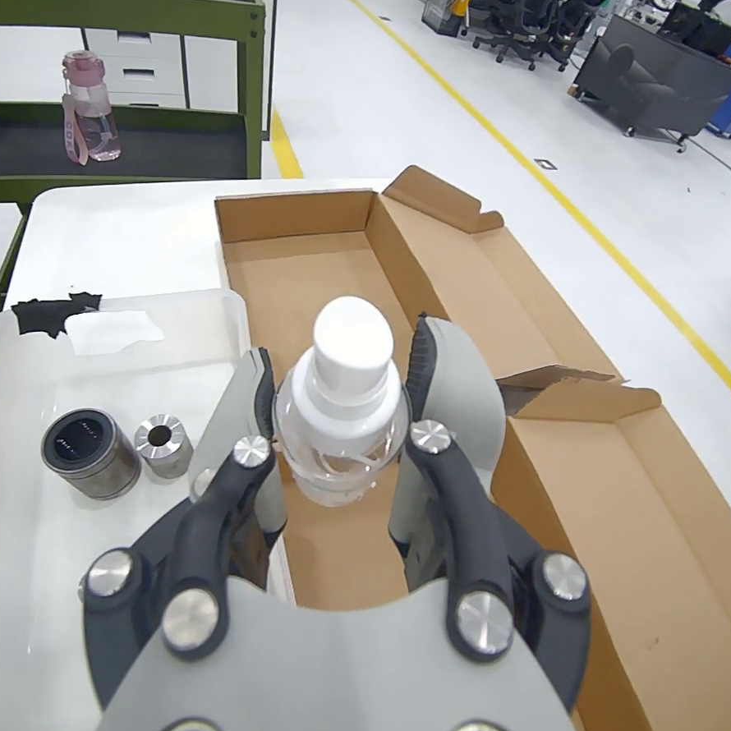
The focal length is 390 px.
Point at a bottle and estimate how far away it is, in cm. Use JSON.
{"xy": [89, 126], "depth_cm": 83.6}
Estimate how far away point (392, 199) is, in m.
0.535
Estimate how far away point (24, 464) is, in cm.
32.4
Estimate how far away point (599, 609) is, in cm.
26.6
